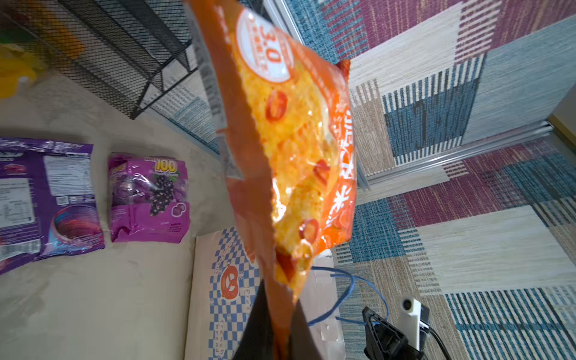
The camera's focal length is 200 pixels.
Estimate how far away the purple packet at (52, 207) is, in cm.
27.9
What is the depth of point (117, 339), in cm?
32.6
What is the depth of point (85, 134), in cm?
37.4
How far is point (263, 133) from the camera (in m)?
0.07
